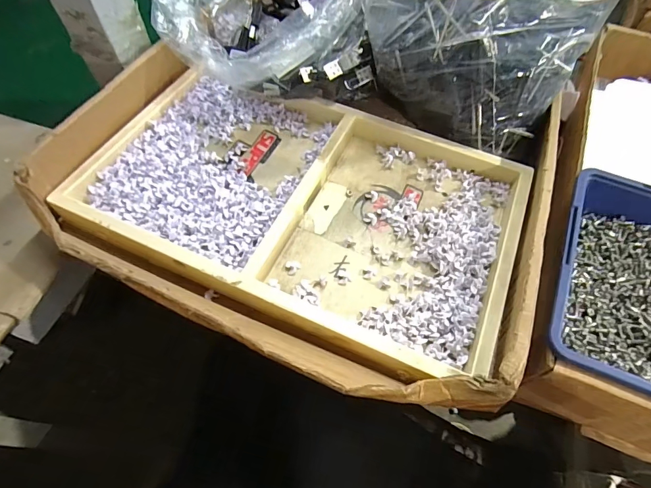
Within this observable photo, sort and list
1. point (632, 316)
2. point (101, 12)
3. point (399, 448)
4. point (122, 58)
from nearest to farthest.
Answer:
point (632, 316)
point (101, 12)
point (122, 58)
point (399, 448)

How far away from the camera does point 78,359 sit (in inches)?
40.47

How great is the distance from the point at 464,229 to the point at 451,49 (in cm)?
13.8

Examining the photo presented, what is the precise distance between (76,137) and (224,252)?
137 millimetres

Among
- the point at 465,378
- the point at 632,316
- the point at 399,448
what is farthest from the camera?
the point at 399,448

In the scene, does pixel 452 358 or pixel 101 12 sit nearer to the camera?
pixel 452 358

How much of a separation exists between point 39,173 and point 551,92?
0.386 metres

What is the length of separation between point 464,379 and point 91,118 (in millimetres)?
315

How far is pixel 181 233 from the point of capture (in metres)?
0.282

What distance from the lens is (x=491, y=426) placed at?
0.900 metres

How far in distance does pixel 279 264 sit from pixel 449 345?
0.428ft

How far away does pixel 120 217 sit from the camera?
0.920 feet

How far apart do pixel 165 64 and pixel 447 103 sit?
0.820 feet

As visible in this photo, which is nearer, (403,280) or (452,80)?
(403,280)

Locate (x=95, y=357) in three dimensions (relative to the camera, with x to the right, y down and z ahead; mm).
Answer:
(-629, 312, 1055)

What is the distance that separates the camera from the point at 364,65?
33.5 cm

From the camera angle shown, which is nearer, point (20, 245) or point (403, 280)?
point (403, 280)

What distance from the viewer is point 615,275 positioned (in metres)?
0.247

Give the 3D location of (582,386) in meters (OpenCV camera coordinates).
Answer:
(0.139, 0.077, 0.198)

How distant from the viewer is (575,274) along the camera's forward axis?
24.3 centimetres

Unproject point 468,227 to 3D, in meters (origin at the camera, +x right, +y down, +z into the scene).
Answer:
(0.111, -0.013, 0.288)

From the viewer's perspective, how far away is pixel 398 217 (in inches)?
11.71

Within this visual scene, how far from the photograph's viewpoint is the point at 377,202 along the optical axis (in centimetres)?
30.9
